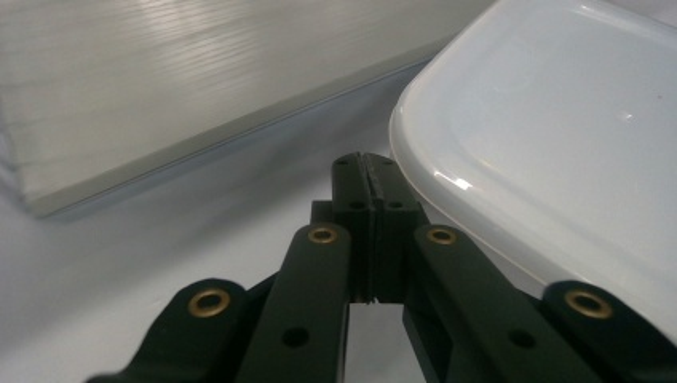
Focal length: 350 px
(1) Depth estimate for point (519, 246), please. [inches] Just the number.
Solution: 5.4
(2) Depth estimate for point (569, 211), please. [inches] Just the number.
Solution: 6.1
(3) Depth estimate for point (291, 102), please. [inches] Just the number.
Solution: 6.6
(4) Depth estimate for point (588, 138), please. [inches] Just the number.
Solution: 7.2
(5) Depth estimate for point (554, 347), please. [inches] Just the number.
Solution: 2.0
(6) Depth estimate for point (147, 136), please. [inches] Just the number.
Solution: 5.7
